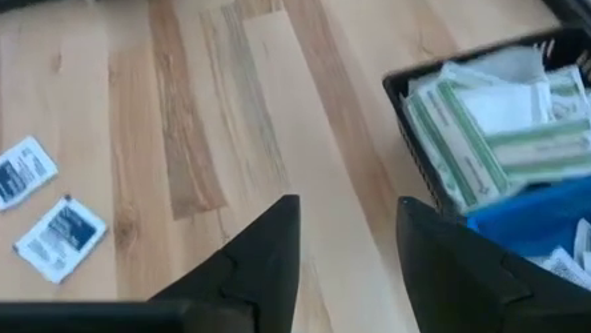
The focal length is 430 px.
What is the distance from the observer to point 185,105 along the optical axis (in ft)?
1.203

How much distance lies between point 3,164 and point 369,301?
0.306 m

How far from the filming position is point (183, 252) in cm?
30.5

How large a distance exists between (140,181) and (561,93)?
0.974 ft

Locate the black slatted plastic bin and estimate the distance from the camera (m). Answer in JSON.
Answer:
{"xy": [574, 56], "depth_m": 0.303}

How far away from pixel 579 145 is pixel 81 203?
337 millimetres

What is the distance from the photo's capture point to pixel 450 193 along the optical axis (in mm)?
249

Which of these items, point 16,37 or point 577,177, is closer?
point 577,177

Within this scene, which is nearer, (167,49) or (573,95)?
(573,95)

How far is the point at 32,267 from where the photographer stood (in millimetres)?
311

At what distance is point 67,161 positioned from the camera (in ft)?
1.154

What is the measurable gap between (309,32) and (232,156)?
0.141 metres

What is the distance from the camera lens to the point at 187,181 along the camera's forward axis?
1.088ft

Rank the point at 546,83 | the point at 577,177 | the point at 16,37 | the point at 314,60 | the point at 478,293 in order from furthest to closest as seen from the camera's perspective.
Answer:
1. the point at 16,37
2. the point at 314,60
3. the point at 546,83
4. the point at 577,177
5. the point at 478,293

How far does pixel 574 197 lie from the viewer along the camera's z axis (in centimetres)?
24.5

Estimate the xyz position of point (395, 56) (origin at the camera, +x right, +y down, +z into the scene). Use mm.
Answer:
(87, -95, 369)

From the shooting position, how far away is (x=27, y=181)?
0.345 m

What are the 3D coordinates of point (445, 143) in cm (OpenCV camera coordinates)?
(9.7, -1.5, 27.7)
